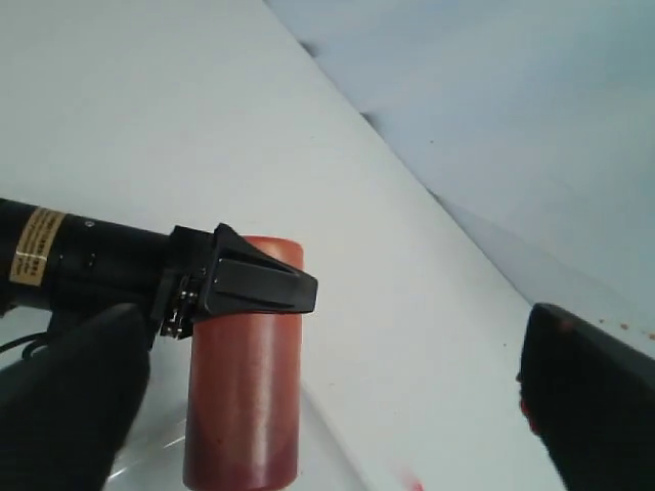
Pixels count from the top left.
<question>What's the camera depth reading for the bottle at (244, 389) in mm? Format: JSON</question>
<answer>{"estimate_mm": 295}</answer>
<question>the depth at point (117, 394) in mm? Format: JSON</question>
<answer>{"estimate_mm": 105}</answer>
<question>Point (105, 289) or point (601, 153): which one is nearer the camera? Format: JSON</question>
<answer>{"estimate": "point (105, 289)"}</answer>
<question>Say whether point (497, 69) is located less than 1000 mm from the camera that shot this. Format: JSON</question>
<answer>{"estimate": true}</answer>
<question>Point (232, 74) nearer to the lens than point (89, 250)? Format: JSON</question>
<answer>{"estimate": false}</answer>
